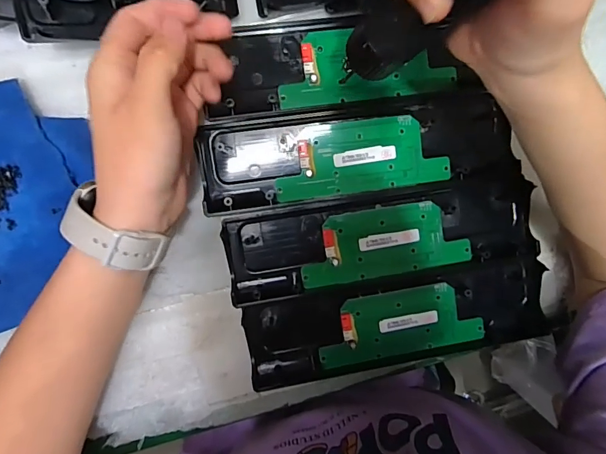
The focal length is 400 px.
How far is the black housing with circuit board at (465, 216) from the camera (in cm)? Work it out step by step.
Endpoints: (227, 262), (529, 212)
True size ≈ 24.7 cm
Size in pixels = √((529 - 227)² + (262 - 212)²) = 306 px
Depth = focal length × true size / size in pixels = 400 × 24.7 / 306 = 32.3 cm
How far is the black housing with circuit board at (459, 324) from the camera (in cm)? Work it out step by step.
Endpoints: (249, 349), (538, 291)
True size ≈ 24.6 cm
Size in pixels = √((538 - 249)² + (349 - 291)²) = 295 px
Depth = focal length × true size / size in pixels = 400 × 24.6 / 295 = 33.4 cm
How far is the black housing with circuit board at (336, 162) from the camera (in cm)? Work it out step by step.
Endpoints: (202, 172), (511, 133)
True size ≈ 24.2 cm
Size in pixels = √((511 - 202)² + (172 - 133)²) = 311 px
Depth = focal length × true size / size in pixels = 400 × 24.2 / 311 = 31.1 cm
